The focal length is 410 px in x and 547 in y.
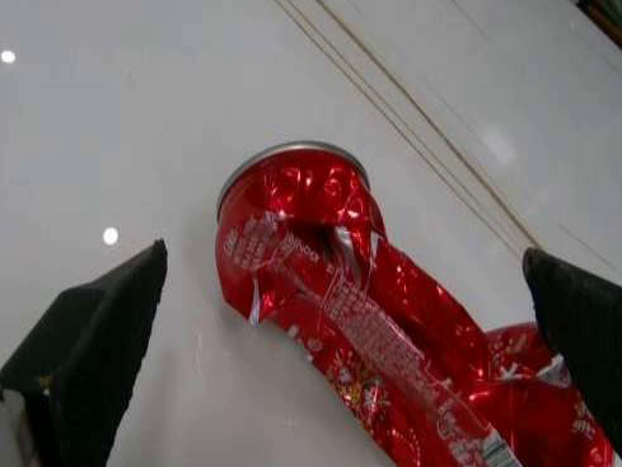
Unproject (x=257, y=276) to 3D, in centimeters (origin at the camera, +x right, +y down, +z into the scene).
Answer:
(-1.7, 1.0, 13.0)

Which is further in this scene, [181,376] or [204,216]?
[204,216]

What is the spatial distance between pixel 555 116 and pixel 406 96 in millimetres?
140

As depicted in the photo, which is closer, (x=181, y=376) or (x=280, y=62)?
(x=181, y=376)

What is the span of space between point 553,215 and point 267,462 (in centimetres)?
21.2

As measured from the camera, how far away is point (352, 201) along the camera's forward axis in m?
0.123

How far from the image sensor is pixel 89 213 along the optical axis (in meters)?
0.147

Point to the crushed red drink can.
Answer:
(387, 348)

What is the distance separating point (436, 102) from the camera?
0.266 metres

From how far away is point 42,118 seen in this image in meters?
0.159

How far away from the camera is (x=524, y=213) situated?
243mm

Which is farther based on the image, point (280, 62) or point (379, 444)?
point (280, 62)

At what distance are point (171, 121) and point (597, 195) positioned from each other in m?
0.276

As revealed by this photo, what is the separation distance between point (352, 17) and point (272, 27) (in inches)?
2.61

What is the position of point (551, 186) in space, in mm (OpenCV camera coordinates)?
(155, -22, 268)

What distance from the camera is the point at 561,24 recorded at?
1.379ft

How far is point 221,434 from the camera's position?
128 mm

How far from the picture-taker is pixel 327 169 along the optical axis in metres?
0.121
